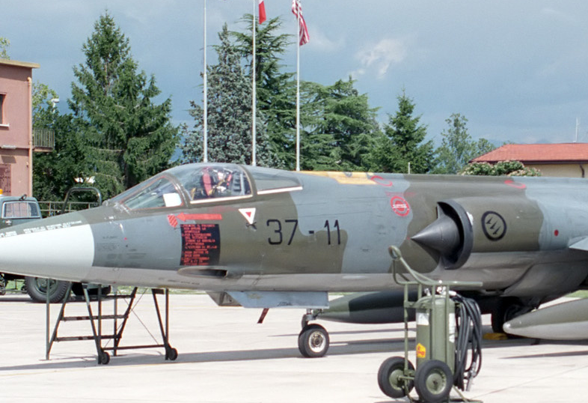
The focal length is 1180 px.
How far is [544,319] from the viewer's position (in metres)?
15.4

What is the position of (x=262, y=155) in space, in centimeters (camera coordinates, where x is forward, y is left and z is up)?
(6720, 175, 262)

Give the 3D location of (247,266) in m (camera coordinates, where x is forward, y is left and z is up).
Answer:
(15.13, 0.58, -0.83)

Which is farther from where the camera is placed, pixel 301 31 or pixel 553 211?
pixel 301 31

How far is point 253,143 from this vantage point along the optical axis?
44.8 metres

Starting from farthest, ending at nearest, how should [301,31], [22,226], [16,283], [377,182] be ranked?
[301,31]
[16,283]
[377,182]
[22,226]

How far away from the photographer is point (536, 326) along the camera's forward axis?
1525cm

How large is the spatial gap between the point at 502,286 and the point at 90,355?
6.05m

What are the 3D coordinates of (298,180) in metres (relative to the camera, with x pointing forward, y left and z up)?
(15.99, -0.06, 0.28)

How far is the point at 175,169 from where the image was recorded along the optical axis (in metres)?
15.7

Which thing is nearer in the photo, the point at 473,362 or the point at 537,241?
the point at 473,362

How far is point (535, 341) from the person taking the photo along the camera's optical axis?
17.7 metres

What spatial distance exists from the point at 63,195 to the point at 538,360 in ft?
210

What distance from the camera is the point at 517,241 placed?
16.5m

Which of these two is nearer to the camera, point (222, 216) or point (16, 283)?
point (222, 216)

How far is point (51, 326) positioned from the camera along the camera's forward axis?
21895 millimetres

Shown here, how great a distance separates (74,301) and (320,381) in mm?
16479

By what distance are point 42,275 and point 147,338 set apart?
5.20 m

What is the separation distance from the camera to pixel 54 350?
17.5 metres

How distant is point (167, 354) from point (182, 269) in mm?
1746

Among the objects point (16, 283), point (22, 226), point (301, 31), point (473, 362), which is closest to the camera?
point (473, 362)

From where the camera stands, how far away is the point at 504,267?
16724 millimetres

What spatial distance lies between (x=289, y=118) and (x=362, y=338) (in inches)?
2371
